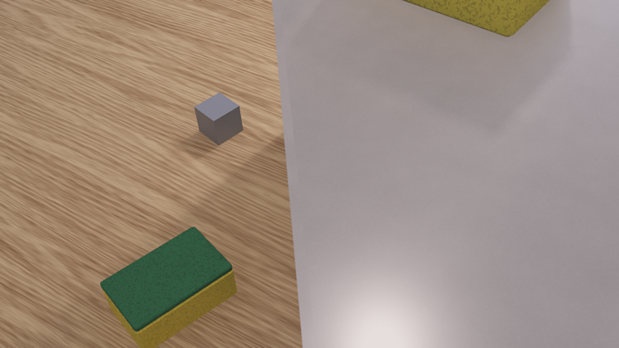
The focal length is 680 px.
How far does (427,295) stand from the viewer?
0.224m

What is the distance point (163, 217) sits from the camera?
0.708m

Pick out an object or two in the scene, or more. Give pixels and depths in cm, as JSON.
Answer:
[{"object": "cube", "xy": [219, 118], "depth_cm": 76.3}, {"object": "sponge", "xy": [169, 288], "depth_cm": 59.3}]

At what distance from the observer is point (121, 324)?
0.617m

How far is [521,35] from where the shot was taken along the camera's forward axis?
328 millimetres

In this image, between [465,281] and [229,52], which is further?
[229,52]

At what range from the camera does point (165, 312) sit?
22.78 inches

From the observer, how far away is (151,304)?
58.2 centimetres

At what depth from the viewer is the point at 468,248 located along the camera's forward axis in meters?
0.237

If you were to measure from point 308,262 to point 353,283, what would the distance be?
1.8cm

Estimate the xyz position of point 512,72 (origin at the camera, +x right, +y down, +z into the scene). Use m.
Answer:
(0.092, -0.046, 0.308)

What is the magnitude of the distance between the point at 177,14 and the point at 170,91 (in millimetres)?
187

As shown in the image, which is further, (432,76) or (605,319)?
(432,76)

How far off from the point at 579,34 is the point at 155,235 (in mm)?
482

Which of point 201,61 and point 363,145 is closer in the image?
point 363,145

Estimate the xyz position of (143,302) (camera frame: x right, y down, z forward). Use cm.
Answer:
(-14.2, 11.0, 58.3)

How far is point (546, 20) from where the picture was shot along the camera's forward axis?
33.6 centimetres
